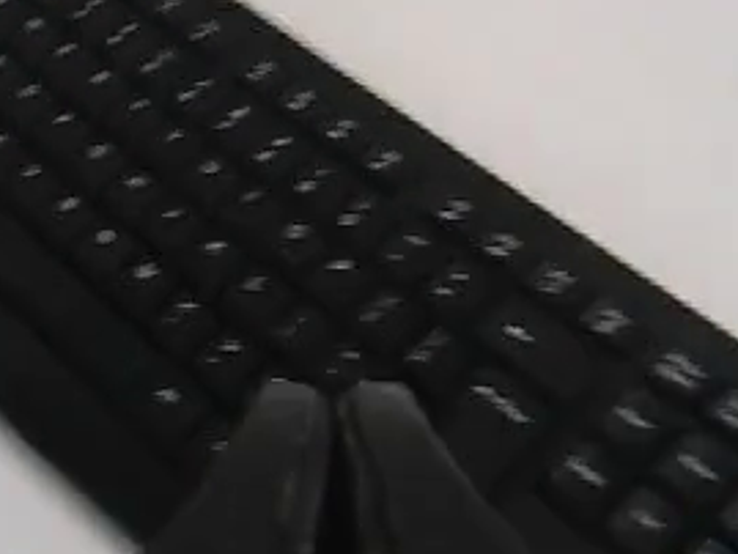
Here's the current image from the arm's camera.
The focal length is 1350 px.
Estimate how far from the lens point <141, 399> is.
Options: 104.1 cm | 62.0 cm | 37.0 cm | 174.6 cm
37.0 cm
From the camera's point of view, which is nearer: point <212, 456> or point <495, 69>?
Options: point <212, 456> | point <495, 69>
point <212, 456>
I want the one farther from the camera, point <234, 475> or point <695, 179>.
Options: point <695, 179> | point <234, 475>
point <695, 179>
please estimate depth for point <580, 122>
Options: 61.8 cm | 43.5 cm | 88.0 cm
43.5 cm
